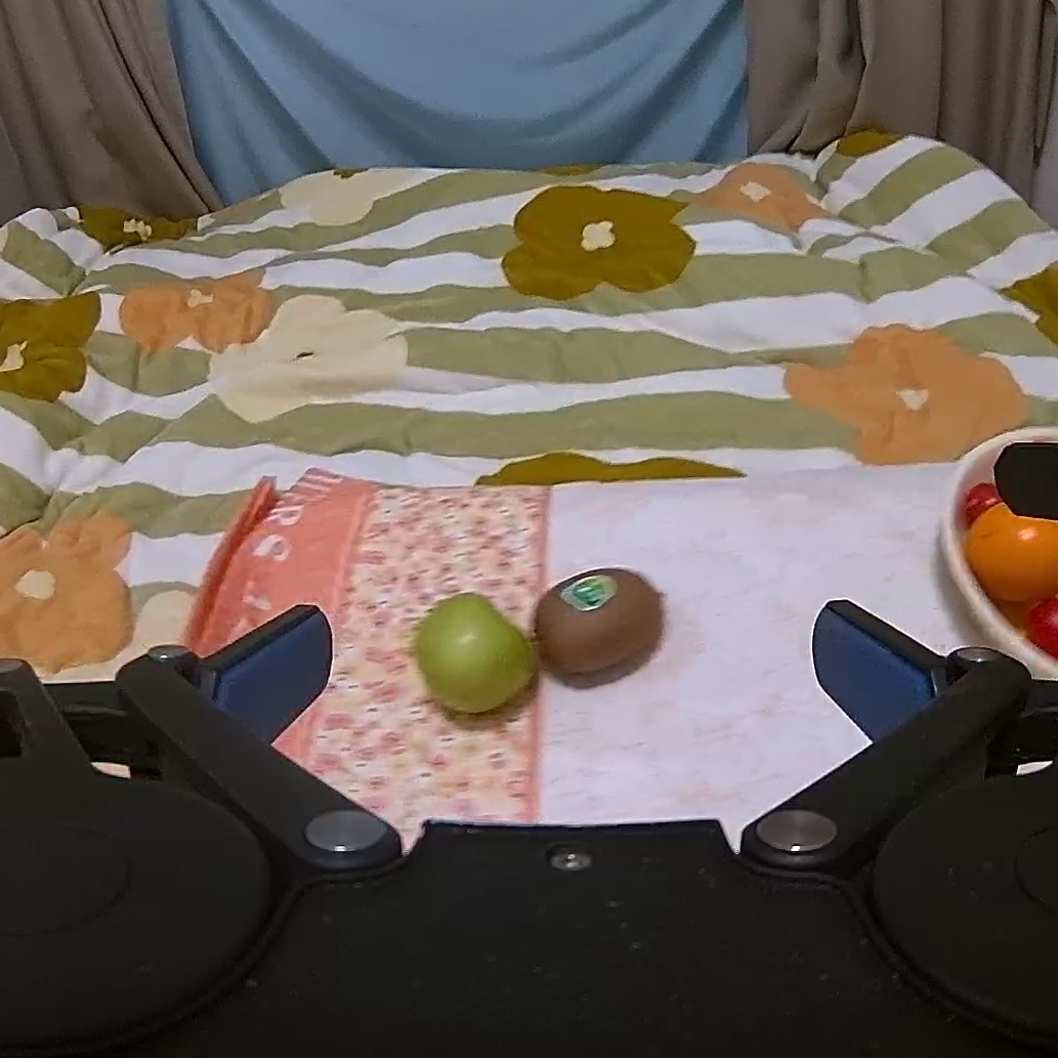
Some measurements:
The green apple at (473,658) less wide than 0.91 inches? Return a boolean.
False
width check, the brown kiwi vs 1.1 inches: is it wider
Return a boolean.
True
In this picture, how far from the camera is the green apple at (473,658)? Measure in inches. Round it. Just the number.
12
